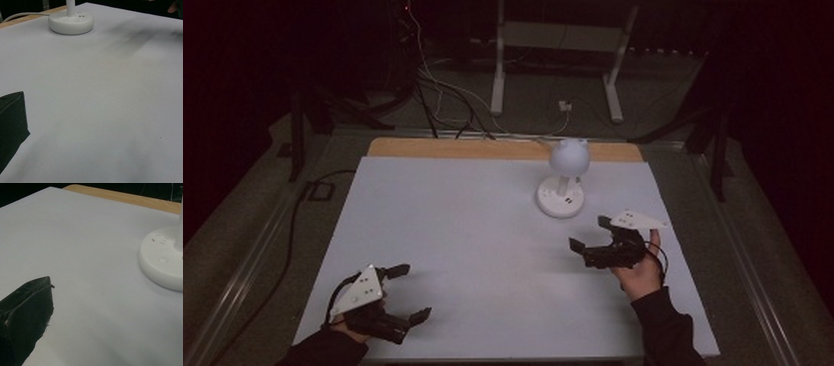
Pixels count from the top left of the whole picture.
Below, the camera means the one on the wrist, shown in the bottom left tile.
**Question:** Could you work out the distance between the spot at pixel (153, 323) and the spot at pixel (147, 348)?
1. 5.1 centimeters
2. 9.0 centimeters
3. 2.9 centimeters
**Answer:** 3. 2.9 centimeters

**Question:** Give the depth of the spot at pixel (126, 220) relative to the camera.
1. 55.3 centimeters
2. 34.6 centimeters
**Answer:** 2. 34.6 centimeters

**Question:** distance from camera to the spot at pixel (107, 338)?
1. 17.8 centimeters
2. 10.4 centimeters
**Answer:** 1. 17.8 centimeters

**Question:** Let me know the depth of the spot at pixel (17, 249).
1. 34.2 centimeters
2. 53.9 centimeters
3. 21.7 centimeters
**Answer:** 1. 34.2 centimeters

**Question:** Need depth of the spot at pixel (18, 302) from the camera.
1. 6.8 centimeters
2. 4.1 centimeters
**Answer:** 1. 6.8 centimeters

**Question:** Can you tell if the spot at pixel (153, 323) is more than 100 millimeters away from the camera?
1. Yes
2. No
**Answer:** 1. Yes

